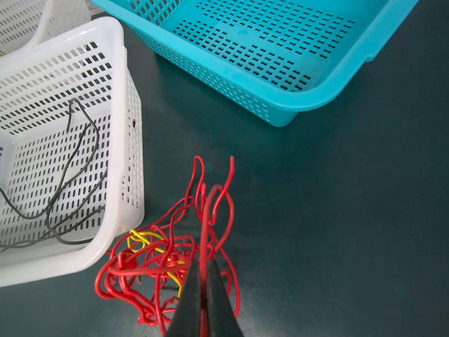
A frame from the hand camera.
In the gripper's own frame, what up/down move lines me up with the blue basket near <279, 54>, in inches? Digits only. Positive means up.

3.9

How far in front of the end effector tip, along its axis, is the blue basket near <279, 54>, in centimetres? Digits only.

25.7

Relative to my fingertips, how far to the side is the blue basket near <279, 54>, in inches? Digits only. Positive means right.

4.5

